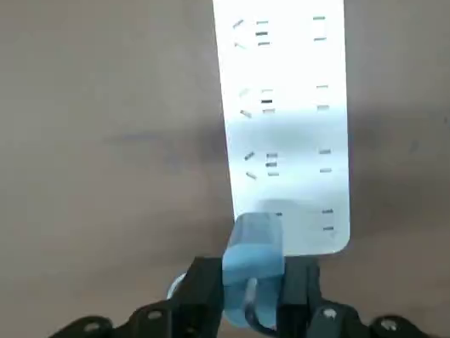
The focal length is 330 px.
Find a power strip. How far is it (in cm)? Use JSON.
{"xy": [281, 108], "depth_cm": 22.3}
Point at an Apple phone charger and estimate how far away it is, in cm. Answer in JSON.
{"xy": [253, 257], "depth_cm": 13.3}
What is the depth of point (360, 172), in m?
0.24
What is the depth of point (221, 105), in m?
0.23
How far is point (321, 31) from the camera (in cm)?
21.4
